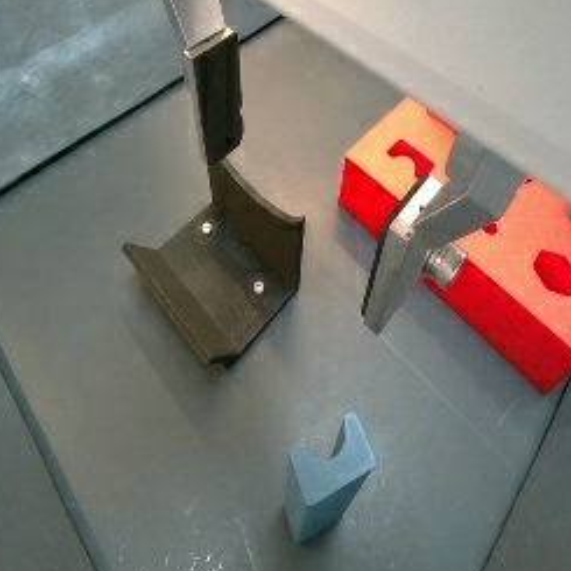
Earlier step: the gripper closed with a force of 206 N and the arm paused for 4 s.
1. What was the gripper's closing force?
The gripper's closing force was 206 N.
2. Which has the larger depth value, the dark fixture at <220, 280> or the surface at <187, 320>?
the dark fixture at <220, 280>
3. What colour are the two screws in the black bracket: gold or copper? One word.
Silver
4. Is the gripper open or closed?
Open, holding nothing
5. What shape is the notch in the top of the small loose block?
The notch is a rounded, U-like curve.
